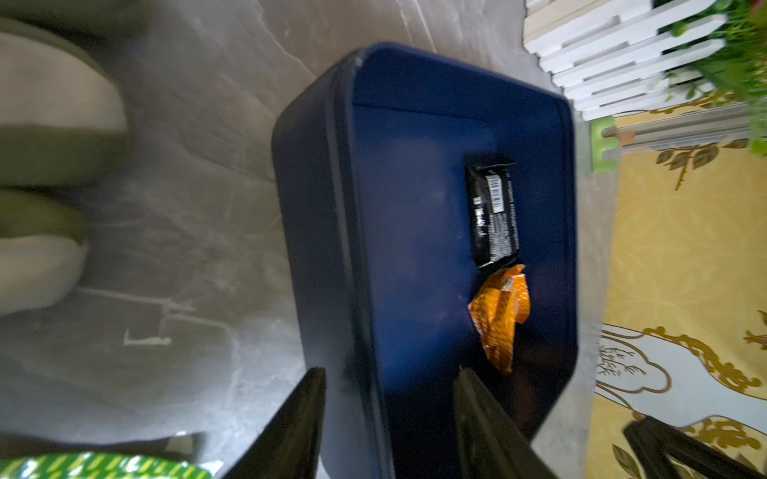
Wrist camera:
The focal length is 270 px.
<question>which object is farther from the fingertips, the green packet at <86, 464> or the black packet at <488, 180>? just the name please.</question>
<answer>The black packet</answer>
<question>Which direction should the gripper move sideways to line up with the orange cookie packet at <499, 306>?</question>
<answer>Right</answer>
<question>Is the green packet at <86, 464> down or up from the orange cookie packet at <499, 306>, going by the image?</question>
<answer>Down</answer>
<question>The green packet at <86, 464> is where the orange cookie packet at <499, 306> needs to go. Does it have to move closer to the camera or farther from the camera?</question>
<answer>Closer</answer>
